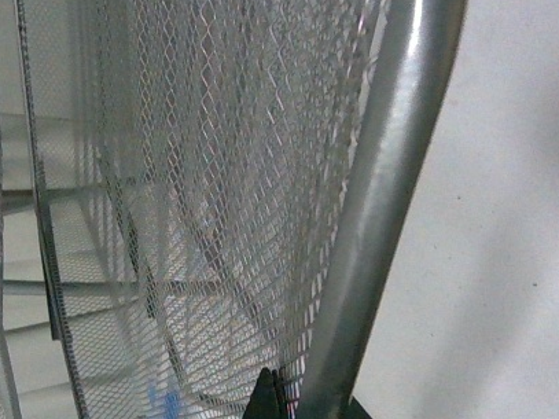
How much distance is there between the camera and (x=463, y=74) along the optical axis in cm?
19.0

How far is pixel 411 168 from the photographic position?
0.211 ft

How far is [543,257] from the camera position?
6.61 inches

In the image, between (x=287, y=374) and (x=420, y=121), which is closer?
(x=420, y=121)

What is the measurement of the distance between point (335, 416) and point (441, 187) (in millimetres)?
141

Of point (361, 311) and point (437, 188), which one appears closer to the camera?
point (361, 311)

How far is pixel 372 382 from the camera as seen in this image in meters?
0.25

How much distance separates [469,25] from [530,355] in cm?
10.6

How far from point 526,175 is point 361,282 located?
0.401 ft

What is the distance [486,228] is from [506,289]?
0.02m

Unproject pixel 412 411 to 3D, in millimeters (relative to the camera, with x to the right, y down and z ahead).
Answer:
(55, 84, 225)

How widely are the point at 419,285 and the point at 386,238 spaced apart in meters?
0.16

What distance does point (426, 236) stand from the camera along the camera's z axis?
0.693 ft

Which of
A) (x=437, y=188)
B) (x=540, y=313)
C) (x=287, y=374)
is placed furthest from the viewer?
(x=437, y=188)

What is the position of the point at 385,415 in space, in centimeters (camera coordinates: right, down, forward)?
(4.7, 9.2, 24.1)

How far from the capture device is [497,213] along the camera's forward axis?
181 mm

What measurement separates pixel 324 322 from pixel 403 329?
164mm

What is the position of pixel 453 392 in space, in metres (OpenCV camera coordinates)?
(0.065, 0.068, 0.204)

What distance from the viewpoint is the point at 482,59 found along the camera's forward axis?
183mm

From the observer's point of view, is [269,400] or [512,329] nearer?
[269,400]

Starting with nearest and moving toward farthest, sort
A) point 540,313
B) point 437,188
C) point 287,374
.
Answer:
point 287,374
point 540,313
point 437,188

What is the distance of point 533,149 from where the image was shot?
0.17 metres

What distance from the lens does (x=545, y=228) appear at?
16.7 centimetres
